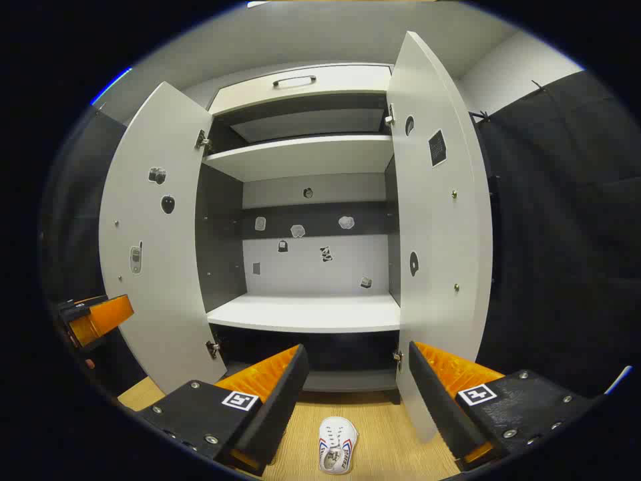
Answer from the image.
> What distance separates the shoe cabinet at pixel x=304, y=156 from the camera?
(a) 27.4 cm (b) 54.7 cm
(b)
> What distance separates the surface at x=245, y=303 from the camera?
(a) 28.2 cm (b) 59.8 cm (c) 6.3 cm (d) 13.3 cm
(b)
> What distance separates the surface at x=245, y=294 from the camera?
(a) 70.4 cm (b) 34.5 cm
(a)
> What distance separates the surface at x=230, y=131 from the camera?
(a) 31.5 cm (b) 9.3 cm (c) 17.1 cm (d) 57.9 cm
(d)
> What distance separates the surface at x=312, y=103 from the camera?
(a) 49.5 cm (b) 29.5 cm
(a)
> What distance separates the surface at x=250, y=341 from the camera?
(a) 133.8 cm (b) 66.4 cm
(b)
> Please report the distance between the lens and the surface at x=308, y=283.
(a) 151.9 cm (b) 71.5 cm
(b)
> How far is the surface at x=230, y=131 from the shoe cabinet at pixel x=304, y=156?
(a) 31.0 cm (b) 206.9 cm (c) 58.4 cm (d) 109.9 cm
(a)
